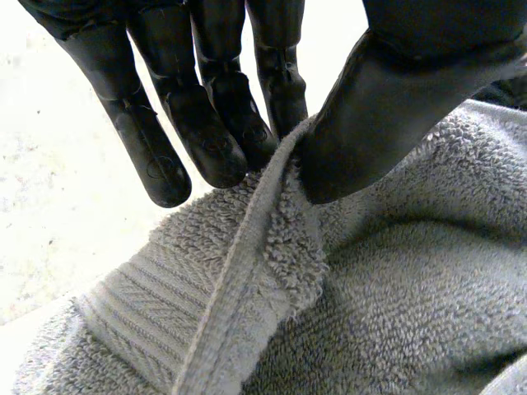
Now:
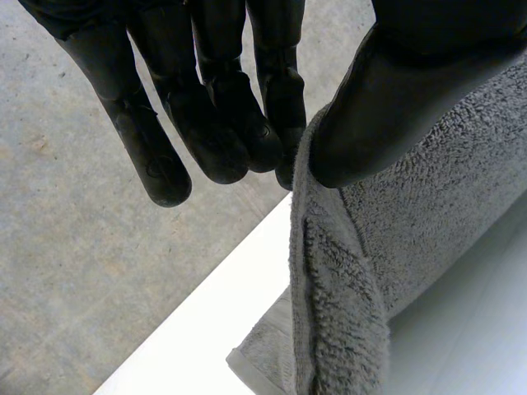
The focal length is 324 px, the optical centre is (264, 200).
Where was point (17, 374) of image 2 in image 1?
out of view
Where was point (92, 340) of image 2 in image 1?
out of view
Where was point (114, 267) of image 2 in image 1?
out of view
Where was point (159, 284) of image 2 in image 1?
[20, 278]
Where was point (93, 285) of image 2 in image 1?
out of view
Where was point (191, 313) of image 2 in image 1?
[39, 323]
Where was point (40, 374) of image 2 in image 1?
out of view
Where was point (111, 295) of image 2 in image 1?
out of view
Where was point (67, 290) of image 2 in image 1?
out of view
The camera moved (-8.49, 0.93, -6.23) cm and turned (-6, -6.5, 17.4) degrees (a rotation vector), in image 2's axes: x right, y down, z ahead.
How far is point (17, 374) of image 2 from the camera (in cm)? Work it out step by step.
In image 1: out of view, so can't triangulate
Estimated depth ≈ 55.3 cm
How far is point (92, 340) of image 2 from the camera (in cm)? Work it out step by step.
In image 1: out of view, so can't triangulate
Estimated depth ≈ 60.6 cm
